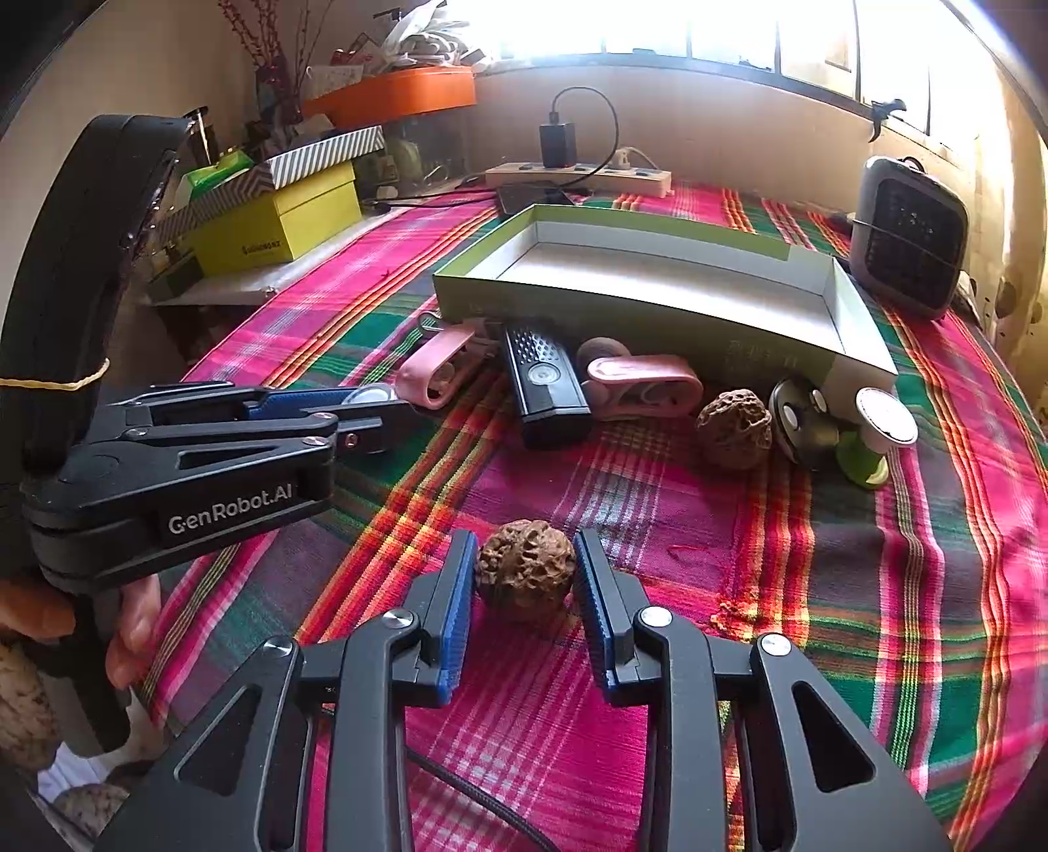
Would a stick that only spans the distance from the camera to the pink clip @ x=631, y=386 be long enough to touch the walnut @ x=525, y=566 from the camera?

yes

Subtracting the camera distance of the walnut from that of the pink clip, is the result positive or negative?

positive

